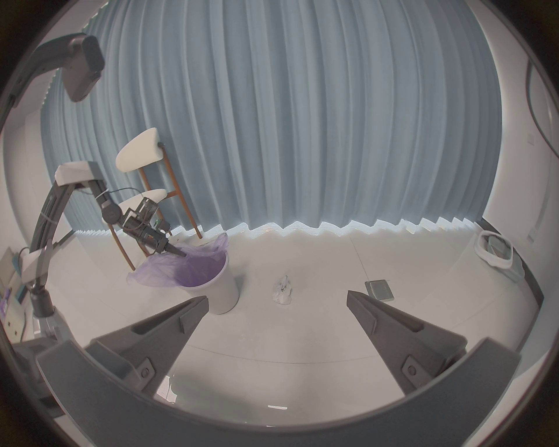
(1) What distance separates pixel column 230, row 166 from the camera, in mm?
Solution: 819 millimetres
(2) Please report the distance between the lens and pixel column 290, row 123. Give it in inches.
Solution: 27.1 inches
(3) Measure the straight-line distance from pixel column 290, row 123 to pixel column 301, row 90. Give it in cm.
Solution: 17.3 centimetres
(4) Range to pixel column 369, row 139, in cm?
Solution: 68.6 centimetres
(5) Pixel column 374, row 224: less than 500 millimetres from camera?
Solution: nope
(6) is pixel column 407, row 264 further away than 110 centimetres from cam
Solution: nope
